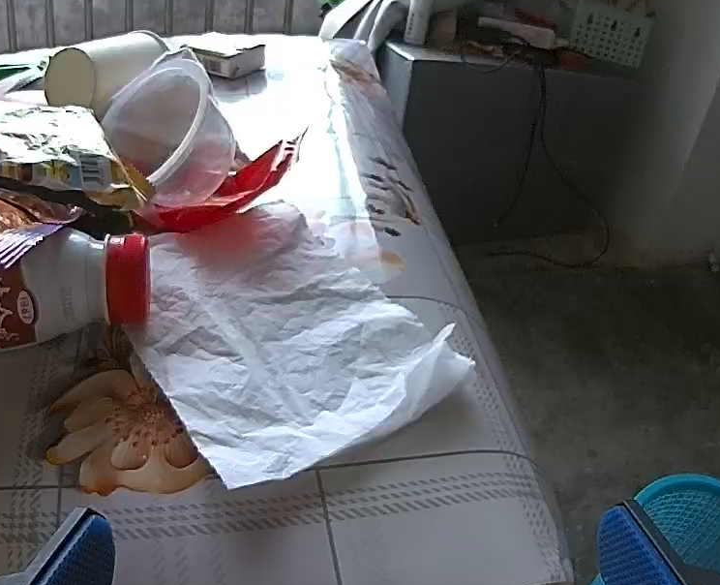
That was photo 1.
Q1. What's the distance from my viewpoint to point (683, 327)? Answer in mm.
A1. 1144

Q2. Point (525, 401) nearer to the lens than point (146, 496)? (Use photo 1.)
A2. no

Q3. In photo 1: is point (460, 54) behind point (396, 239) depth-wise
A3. yes

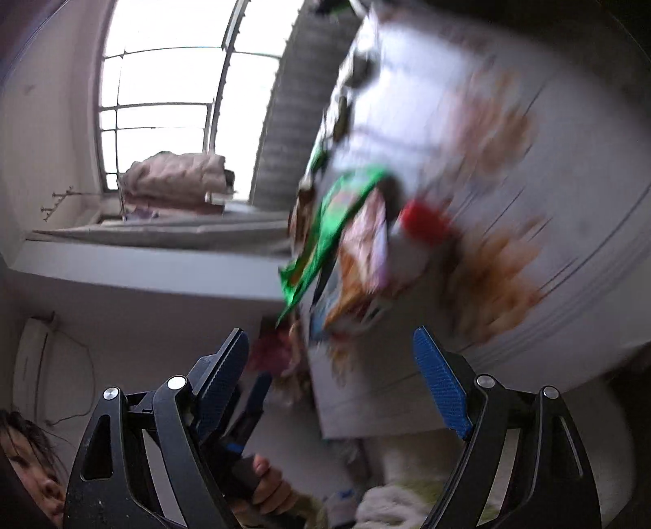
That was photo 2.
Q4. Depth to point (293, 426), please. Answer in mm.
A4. 1212

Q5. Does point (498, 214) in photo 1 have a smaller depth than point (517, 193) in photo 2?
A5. no

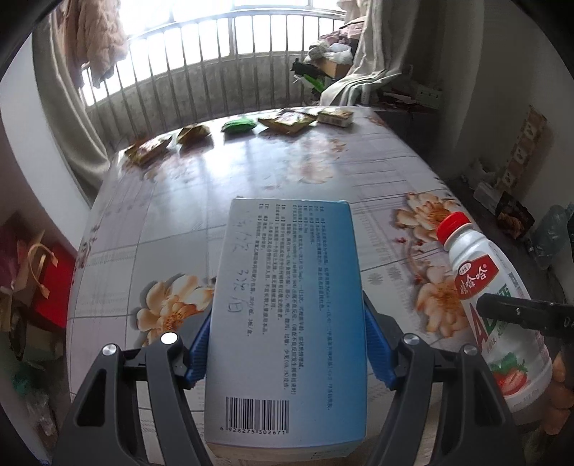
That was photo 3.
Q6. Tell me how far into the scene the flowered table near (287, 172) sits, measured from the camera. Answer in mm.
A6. 313

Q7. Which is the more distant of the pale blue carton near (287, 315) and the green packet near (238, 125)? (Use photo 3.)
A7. green packet

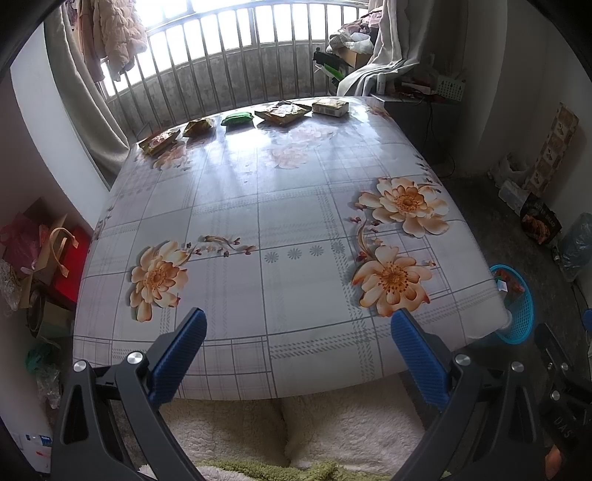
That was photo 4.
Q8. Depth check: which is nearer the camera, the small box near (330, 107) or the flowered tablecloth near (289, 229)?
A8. flowered tablecloth

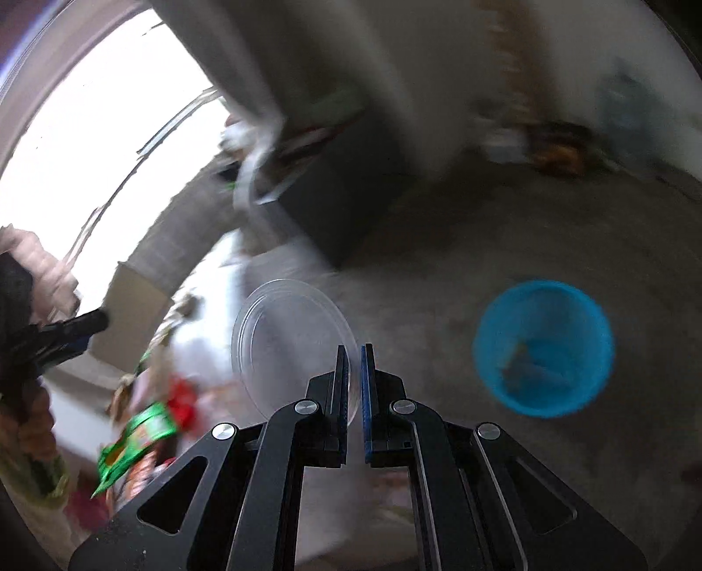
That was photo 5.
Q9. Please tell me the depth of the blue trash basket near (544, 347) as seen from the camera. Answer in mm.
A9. 511

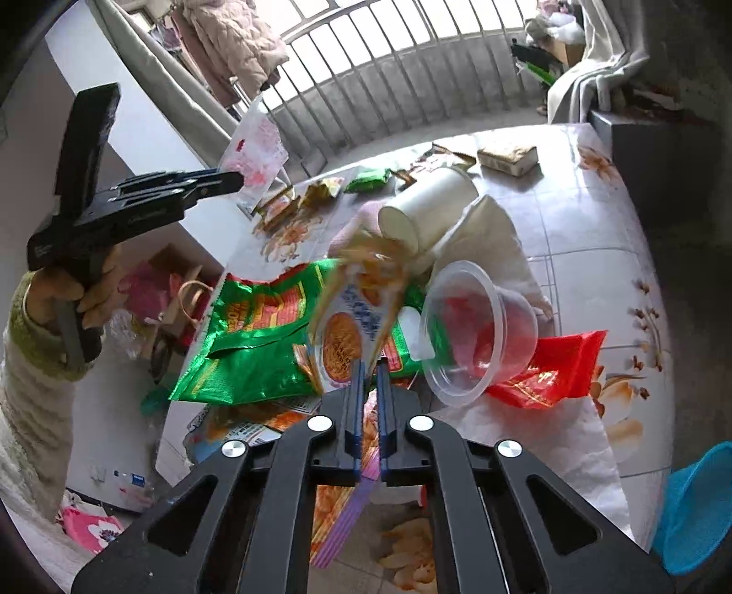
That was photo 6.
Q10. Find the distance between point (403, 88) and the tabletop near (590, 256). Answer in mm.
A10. 1962

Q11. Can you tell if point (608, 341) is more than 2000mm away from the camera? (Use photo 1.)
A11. no

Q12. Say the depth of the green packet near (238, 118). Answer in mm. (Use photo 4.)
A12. 442

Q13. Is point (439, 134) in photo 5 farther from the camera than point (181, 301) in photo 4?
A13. yes

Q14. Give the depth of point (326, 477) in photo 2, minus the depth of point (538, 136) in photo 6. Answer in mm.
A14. 688

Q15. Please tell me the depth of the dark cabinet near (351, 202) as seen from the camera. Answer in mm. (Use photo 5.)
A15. 1028

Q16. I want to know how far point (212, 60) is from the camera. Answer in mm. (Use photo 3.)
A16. 1350

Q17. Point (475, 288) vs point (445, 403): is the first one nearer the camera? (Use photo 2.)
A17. no

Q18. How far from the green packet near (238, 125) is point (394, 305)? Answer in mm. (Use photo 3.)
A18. 423

